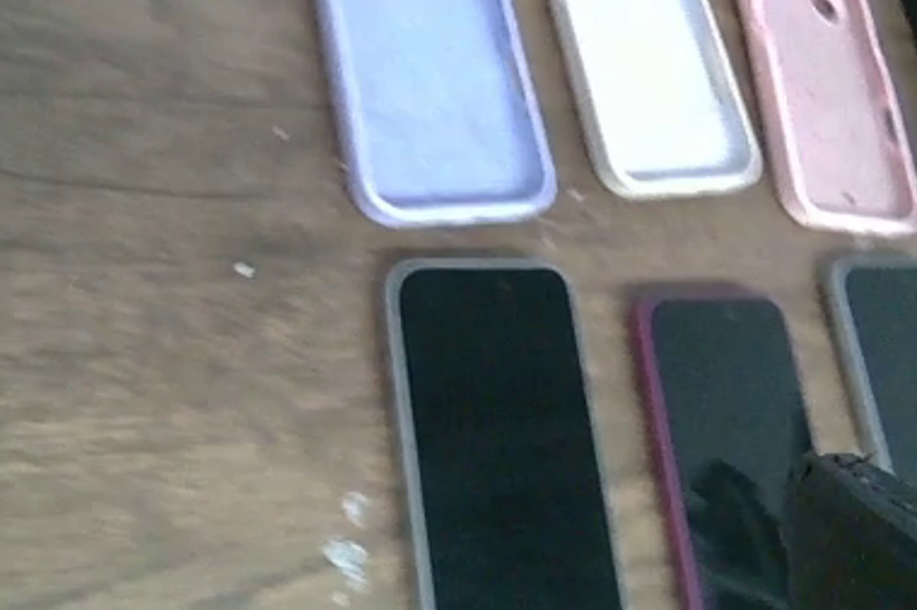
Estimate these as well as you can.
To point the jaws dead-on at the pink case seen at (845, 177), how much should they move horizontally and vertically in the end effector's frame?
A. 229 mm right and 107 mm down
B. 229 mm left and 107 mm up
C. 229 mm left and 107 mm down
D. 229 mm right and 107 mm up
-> A
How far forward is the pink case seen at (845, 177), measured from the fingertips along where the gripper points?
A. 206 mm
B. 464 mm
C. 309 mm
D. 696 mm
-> C
